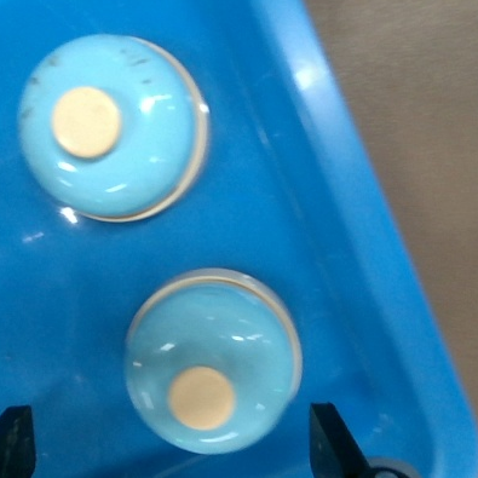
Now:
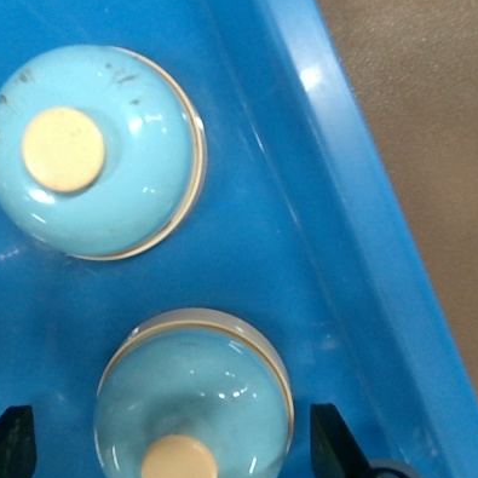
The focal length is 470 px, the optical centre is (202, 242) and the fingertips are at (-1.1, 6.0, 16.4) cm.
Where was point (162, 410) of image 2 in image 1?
[186, 348]
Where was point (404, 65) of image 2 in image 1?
[382, 49]
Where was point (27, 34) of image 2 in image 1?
[50, 27]
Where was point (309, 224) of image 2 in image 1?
[303, 199]
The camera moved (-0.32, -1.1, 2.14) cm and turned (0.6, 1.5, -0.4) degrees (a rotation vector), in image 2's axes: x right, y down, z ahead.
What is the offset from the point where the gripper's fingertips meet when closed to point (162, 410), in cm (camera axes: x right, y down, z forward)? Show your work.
In image 1: (186, 348)
Lens distortion: small
With the camera's turn undone = (186, 348) rotated by (-0.6, -1.5, 0.4) degrees = (173, 353)
Disparity in y = 353 − 410 = -57 px
Pixels from centre = 353 − 242 = 111 px
Depth = (focal length × move down − pixels from centre × move ahead) ÷ disparity = (470 × (-1.1) − 111 × 2.14) ÷ (-57) = (-517 − 237.54) ÷ (-57) = -754.54 ÷ (-57) = 13.2 cm
Right of the camera = (x − centre x) × depth ÷ focal length = (162 − 202) × 13.2 ÷ 470 = -1.1 cm
Down from the camera = (y − centre y) × depth ÷ focal length = (410 − 242) × 13.2 ÷ 470 = 4.7 cm
Offset = (right, down, depth) − fingertips = (-1.1, 4.7, 13.2) − (-1.1, 6.0, 16.4) = (0.0, -1.3, -3.2) cm
Between the fingers? maybe
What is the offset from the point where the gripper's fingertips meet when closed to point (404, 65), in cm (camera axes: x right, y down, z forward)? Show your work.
In image 1: (382, 49)
Lens distortion: small
With the camera's turn undone = (382, 49) rotated by (-0.6, -1.5, 0.4) degrees = (369, 58)
Disparity in x = 369 − 404 = -35 px
Pixels from centre = 369 − 202 = 167 px
Depth = (focal length × move right − pixels from centre × move ahead) ÷ disparity = (470 × (-0.32) − 167 × 2.14) ÷ (-35) = (-150.4 − 357.38) ÷ (-35) = -507.78 ÷ (-35) = 14.5 cm
Right of the camera = (x − centre x) × depth ÷ focal length = (404 − 202) × 14.5 ÷ 470 = 6.2 cm
Down from the camera = (y − centre y) × depth ÷ focal length = (65 − 242) × 14.5 ÷ 470 = -5.5 cm
Offset = (right, down, depth) − fingertips = (6.2, -5.5, 14.5) − (-1.1, 6.0, 16.4) = (7.3, -11.5, -1.9) cm
Between the fingers? no
